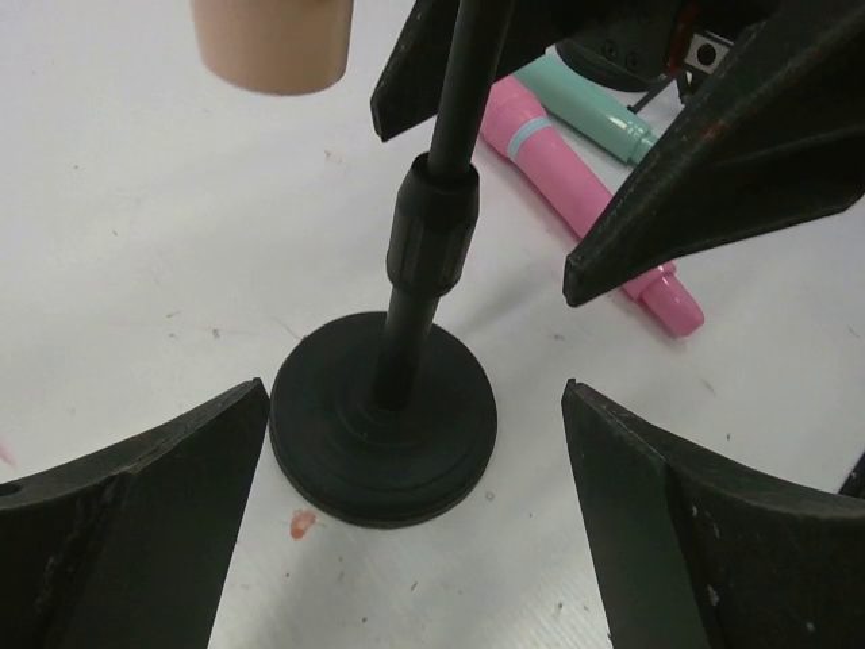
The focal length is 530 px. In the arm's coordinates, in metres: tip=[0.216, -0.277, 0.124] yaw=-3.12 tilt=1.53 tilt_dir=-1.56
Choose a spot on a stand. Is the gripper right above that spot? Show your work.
Stand: pixel (383, 411)
Spot straight below the gripper: (376, 511)
Offset right in the picture ≈ 0.000 m
Offset up in the picture ≈ 0.043 m
Picture right, in the arm's axes = (cos(yaw), sin(yaw)) = (cos(-3.12), sin(-3.12)) = (-1.000, -0.022)
Picture up, in the arm's axes = (-sin(yaw), cos(yaw)) = (0.022, -1.000)
Move = offset right · picture right + offset up · picture up = 0.000 · (-1.000, -0.022) + 0.043 · (0.022, -1.000) = (0.001, -0.043) m
New position = tip + move = (0.216, -0.277) + (0.001, -0.043) = (0.217, -0.320) m
Length of the move = √(0.001² + (-0.043)²) = 0.043 m
Lined up (within 0.02 m)? 0.043 ≥ 0.02, so no
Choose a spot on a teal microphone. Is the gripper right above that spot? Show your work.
Teal microphone: pixel (572, 98)
Spot straight below the gripper: (376, 511)
Offset right in the picture ≈ 0.131 m
Offset up in the picture ≈ 0.323 m
Picture right, in the arm's axes = (cos(yaw), sin(yaw)) = (cos(-3.12), sin(-3.12)) = (-1.000, -0.022)
Picture up, in the arm's axes = (-sin(yaw), cos(yaw)) = (0.022, -1.000)
Move = offset right · picture right + offset up · picture up = 0.131 · (-1.000, -0.022) + 0.323 · (0.022, -1.000) = (-0.124, -0.326) m
New position = tip + move = (0.216, -0.277) + (-0.124, -0.326) = (0.092, -0.603) m
Length of the move = √((-0.124)² + (-0.326)²) = 0.349 m
Lined up (within 0.02 m)? 0.349 ≥ 0.02, so no
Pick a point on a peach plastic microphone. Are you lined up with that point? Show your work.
Peach plastic microphone: pixel (265, 46)
Spot straight below the gripper: (376, 511)
Offset right in the picture ≈ -0.037 m
Offset up in the picture ≈ 0.008 m
Picture right, in the arm's axes = (cos(yaw), sin(yaw)) = (cos(-3.12), sin(-3.12)) = (-1.000, -0.022)
Picture up, in the arm's axes = (-sin(yaw), cos(yaw)) = (0.022, -1.000)
Move = offset right · picture right + offset up · picture up = -0.037 · (-1.000, -0.022) + 0.008 · (0.022, -1.000) = (0.037, -0.007) m
New position = tip + move = (0.216, -0.277) + (0.037, -0.007) = (0.253, -0.284) m
Length of the move = √(0.037² + (-0.007)²) = 0.038 m
Lined up (within 0.02 m)? 0.038 ≥ 0.02, so no
